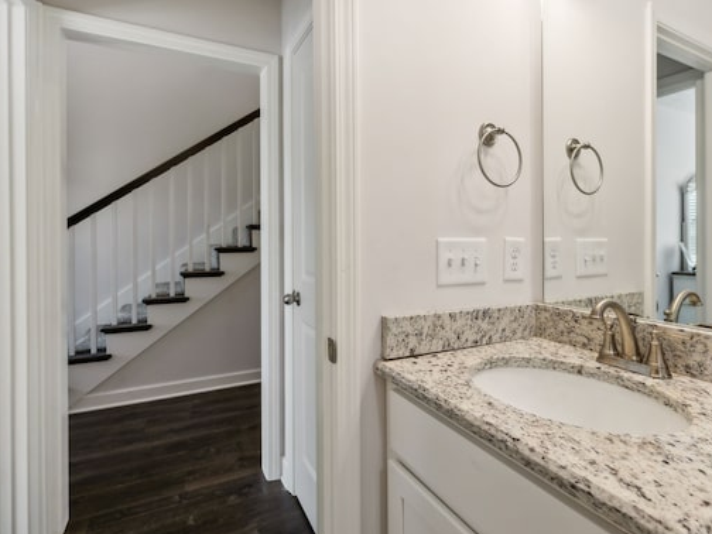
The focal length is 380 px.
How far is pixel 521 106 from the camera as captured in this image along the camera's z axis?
3.74 feet

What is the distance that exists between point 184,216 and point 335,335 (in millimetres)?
3088

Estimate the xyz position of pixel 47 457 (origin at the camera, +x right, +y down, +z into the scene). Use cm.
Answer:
(-119, 73, 154)

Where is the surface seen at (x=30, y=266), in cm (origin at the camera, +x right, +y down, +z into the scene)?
(-120, -1, 145)

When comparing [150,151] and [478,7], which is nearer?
[478,7]

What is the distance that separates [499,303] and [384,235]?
431 mm

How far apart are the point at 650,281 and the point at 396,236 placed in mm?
679

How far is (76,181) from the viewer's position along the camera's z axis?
10.7ft

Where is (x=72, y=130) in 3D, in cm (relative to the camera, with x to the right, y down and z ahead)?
(-236, -115, 324)

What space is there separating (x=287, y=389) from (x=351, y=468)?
39.0 inches

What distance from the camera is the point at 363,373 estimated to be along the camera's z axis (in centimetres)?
96

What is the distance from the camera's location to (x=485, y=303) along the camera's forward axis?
1.10 metres

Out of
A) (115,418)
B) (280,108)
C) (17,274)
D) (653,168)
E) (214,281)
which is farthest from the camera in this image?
(214,281)

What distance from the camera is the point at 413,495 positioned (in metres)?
0.84

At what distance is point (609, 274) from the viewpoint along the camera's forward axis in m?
1.08

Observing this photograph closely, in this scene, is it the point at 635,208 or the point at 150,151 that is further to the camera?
the point at 150,151

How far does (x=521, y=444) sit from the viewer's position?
0.57m

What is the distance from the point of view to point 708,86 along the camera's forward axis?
845 mm

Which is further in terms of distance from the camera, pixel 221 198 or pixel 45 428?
pixel 221 198

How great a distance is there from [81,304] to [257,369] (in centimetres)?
154

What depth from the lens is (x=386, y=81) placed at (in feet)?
3.12

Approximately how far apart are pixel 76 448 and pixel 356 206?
2405 mm

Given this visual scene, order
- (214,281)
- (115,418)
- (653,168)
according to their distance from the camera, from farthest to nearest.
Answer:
(214,281), (115,418), (653,168)
